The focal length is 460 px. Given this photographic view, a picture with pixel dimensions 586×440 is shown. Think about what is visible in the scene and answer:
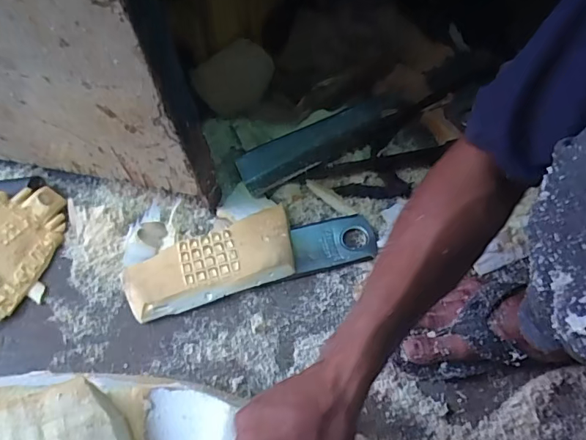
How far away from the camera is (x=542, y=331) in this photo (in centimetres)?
48.6

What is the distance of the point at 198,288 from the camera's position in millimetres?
599

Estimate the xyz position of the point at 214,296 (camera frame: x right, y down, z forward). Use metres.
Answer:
(-0.103, 0.100, 0.602)

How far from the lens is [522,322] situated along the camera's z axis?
50.6cm

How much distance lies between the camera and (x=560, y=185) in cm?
23.1

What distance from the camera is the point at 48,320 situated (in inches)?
23.66

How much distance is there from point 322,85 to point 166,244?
0.34 metres

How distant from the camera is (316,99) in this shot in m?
0.74

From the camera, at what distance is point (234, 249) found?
62.7cm

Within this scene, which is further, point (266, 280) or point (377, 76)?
point (377, 76)

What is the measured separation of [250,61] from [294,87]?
0.360 feet

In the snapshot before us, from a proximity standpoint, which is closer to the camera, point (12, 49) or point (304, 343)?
point (12, 49)

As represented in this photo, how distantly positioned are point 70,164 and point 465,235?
54.7 cm

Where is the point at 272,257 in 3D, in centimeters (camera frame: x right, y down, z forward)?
(-2.8, 5.1, 62.2)

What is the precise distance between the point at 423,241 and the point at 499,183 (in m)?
0.08

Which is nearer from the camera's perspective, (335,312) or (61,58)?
(61,58)

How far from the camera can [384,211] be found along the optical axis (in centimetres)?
67.4

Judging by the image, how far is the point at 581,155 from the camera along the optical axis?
0.737ft

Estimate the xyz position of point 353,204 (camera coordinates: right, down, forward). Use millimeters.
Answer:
(89, -23, 685)

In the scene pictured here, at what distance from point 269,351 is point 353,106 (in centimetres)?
41.7

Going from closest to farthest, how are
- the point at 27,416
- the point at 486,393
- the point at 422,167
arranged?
the point at 27,416 < the point at 486,393 < the point at 422,167

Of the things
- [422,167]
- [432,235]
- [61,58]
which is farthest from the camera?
[422,167]
